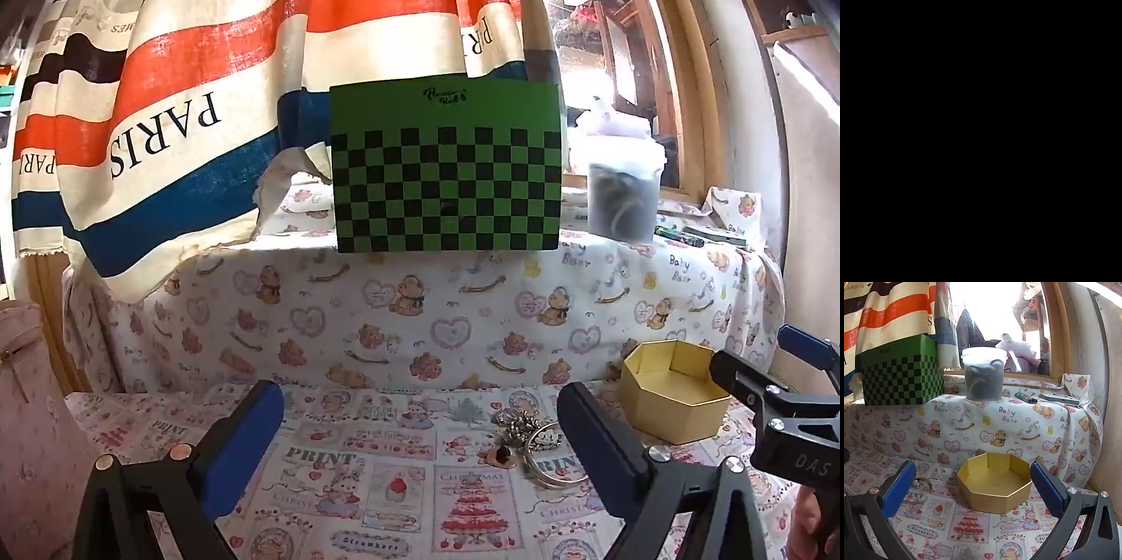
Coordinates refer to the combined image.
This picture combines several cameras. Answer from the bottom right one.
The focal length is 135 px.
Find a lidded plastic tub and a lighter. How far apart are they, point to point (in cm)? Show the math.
Lidded plastic tub: pixel (984, 375), depth: about 24.2 cm
Lighter: pixel (1026, 398), depth: about 26.0 cm
Difference across the image: about 9.6 cm
Depth difference = 26.0 - 24.2 = 1.8 cm
Straight-line distance = sqrt(difference across the image^2 + depth difference^2) = sqrt(9.6^2 + 1.8^2) = 9.8 cm
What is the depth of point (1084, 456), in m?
0.250
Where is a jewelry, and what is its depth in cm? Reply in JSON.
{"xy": [929, 483], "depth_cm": 23.0}
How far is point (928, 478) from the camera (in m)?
0.242
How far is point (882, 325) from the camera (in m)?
0.263
